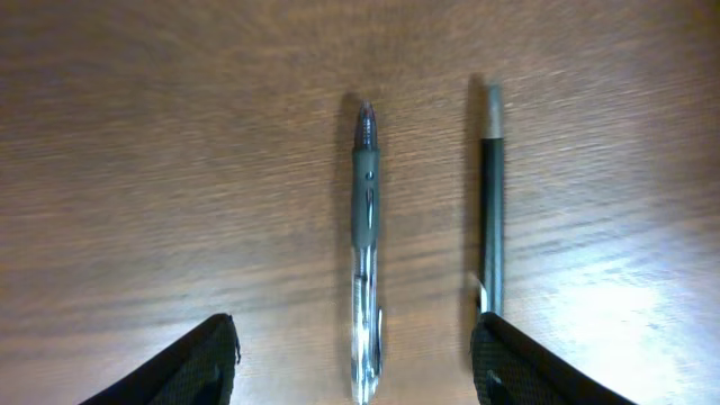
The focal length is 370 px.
Query: depth of the surface at (672, 203)
In millimeters, please. Return JSON.
Result: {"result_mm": 155}
Query: The surface at (419, 218): more than 100 mm from the lens or not? Return JSON.
Result: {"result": true}
Query: Between the surface at (215, 29) and the surface at (537, 56), what's the distance? In millimeters, please. Return JSON.
Result: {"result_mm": 122}
Query: How far is the surface at (215, 29) from me, looking through this camera? In millimeters, please. Return JSON.
Result: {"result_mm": 135}
Query: How far away does the surface at (92, 221) sit from the point where this was shot? In millimeters, please. Return JSON.
Result: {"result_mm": 154}
